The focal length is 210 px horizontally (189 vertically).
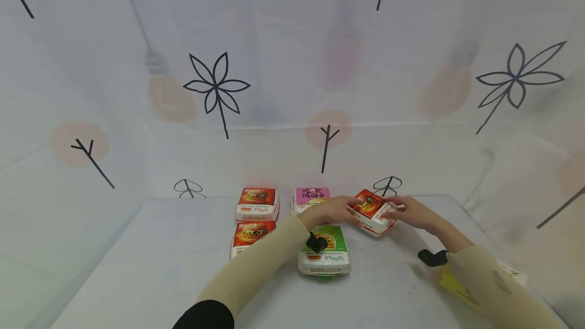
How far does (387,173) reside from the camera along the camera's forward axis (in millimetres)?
641

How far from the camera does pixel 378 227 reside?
1.779 ft

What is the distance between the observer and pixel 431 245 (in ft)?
1.760

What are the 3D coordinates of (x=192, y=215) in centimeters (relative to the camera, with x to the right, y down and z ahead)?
(-28.6, 17.5, 66.1)

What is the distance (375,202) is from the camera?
592 millimetres

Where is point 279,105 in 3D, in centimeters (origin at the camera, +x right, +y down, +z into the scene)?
(-1.3, -15.2, 50.1)

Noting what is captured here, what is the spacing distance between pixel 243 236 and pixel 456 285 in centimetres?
45.2

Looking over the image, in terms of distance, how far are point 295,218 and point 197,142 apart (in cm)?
34.3

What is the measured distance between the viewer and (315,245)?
1.421ft

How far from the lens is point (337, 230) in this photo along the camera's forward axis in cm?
52.1

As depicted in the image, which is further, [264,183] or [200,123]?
[264,183]

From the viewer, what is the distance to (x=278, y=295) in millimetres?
446

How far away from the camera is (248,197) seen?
623 millimetres

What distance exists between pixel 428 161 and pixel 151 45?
0.720 metres

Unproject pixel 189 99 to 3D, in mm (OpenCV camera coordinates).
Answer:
(-215, -163, 487)

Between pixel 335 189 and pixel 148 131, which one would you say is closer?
pixel 148 131

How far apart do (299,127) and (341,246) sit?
0.326 meters

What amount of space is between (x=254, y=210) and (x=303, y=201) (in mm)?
137

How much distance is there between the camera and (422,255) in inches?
17.80

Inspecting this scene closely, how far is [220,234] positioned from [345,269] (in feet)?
1.152

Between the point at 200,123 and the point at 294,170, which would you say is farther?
the point at 294,170
